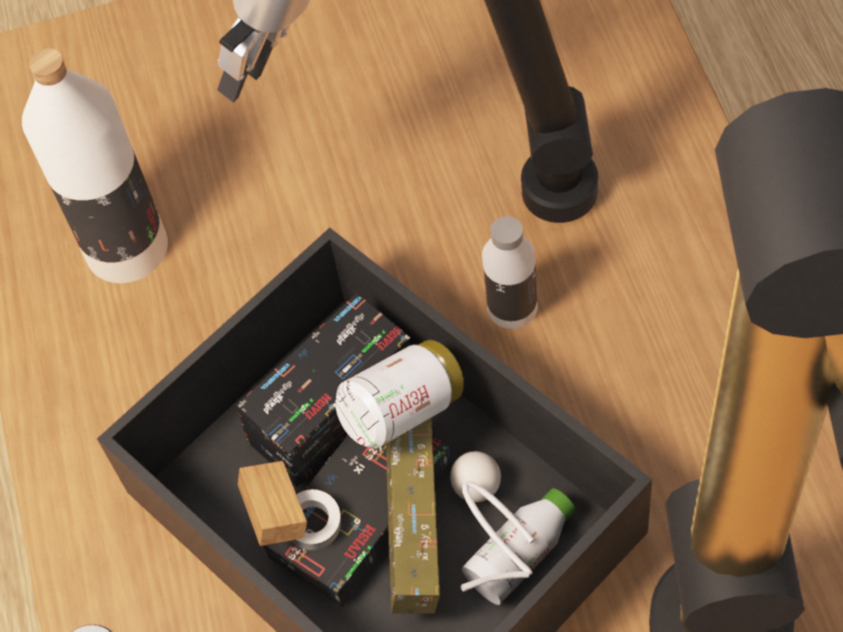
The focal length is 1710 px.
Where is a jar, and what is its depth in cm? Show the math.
Position in the image: (399, 393)
Opposite edges: (342, 425), (456, 360)
Span in pixels = √((456 − 342)² + (425 − 360)²) = 131 px
Physical span ≈ 11.8 cm
Depth = focal length × physical span / span in pixels = 1710 × 11.8 / 131 = 154.0 cm
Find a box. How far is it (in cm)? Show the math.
Position in the image: (413, 521)
Opposite edges: (410, 430), (415, 612)
Span in pixels = √((415 − 410)² + (612 − 430)²) = 182 px
Physical span ≈ 16.7 cm
Depth = focal length × physical span / span in pixels = 1710 × 16.7 / 182 = 156.9 cm
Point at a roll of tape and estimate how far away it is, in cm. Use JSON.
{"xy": [331, 526], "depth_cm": 155.6}
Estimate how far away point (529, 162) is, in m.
1.768
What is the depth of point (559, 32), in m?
1.895
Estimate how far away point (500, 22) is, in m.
1.514
